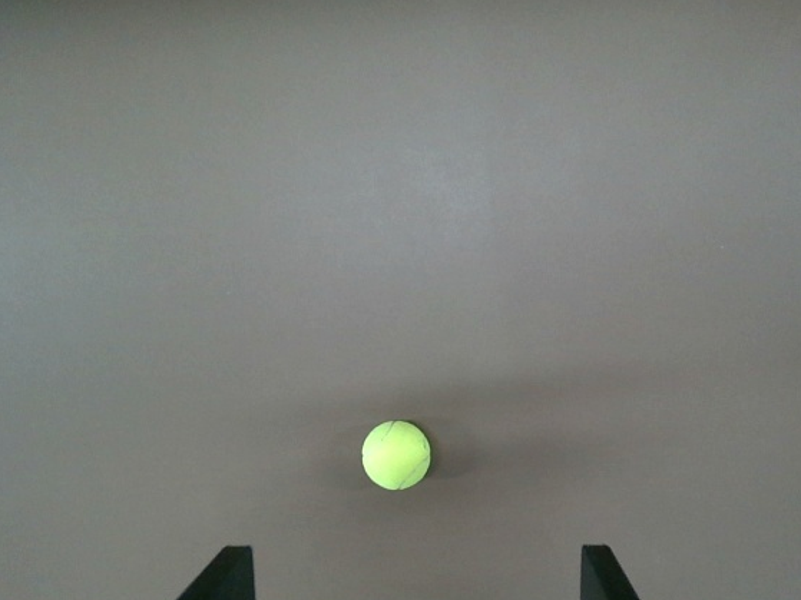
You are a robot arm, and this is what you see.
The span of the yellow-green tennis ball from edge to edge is 0.06 m.
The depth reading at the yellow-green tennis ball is 0.51 m.
